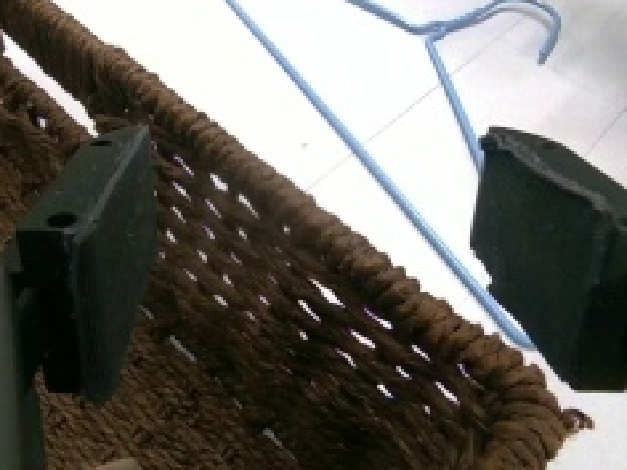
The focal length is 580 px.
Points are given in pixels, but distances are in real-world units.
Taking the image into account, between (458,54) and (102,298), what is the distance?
13.49 inches

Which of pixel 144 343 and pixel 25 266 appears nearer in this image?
pixel 25 266

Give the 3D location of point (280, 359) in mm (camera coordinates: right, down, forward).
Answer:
(-10, 37, 173)

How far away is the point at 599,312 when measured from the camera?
0.09 meters

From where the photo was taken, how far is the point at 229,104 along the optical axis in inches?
12.54

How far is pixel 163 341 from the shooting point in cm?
23.1

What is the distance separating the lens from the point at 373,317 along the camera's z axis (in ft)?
0.44

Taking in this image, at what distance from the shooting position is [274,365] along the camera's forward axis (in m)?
0.18

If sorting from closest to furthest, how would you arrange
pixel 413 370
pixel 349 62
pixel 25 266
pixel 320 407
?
1. pixel 25 266
2. pixel 413 370
3. pixel 320 407
4. pixel 349 62

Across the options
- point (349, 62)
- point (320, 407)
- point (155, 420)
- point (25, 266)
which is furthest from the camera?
point (349, 62)

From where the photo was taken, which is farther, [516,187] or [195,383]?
[195,383]

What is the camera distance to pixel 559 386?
0.25 m

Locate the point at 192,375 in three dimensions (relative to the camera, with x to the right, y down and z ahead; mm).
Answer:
(-47, 55, 223)

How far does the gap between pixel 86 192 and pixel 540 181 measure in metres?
0.07

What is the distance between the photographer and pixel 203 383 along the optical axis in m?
0.22

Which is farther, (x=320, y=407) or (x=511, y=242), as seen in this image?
(x=320, y=407)

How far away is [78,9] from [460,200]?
0.850ft

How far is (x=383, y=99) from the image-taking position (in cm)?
34.0

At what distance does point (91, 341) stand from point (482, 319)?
0.21 meters

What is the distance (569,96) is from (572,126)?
2.7 cm

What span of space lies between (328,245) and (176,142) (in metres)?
0.06

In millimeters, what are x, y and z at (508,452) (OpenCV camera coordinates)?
(34, 38, 104)

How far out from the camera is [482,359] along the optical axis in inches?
4.56
